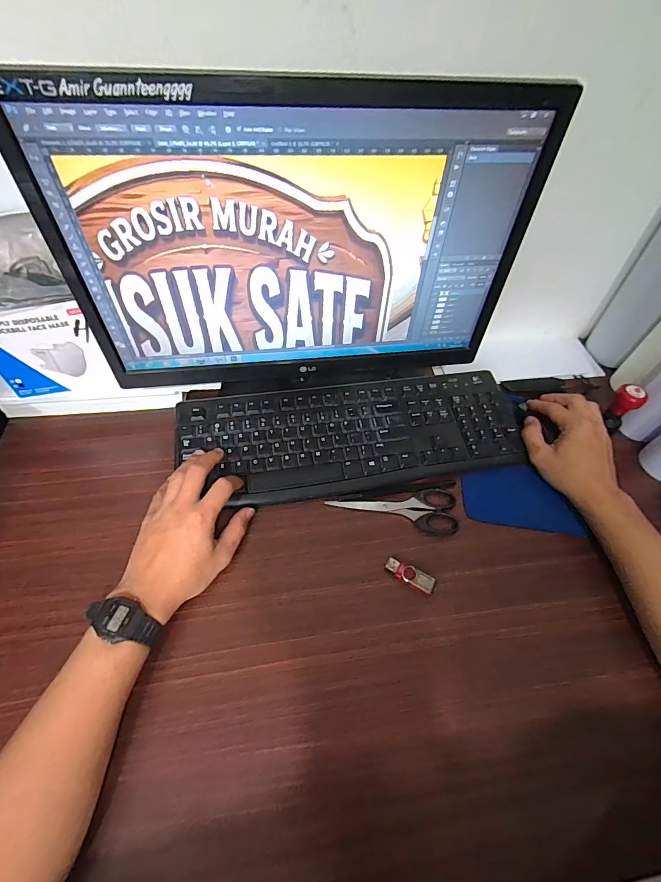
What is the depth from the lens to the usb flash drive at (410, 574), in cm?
40.4
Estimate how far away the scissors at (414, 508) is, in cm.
45.3
